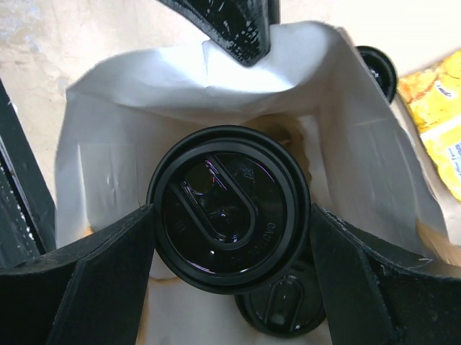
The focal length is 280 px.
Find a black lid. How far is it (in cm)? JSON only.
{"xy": [227, 194], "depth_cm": 13.7}
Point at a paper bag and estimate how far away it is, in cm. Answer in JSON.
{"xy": [109, 182], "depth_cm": 13.3}
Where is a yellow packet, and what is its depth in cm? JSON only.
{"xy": [429, 91], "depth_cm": 34.2}
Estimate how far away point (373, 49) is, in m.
0.34
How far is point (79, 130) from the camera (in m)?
0.12
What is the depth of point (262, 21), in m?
0.09
